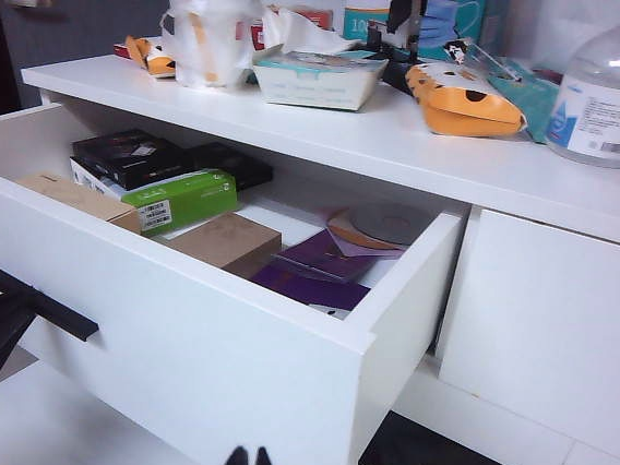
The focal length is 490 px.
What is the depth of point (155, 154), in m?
0.622
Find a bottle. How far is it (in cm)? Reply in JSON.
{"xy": [598, 98], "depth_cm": 39.6}
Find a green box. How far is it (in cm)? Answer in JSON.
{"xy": [185, 200], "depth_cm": 58.7}
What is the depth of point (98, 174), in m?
0.624
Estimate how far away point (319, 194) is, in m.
0.695
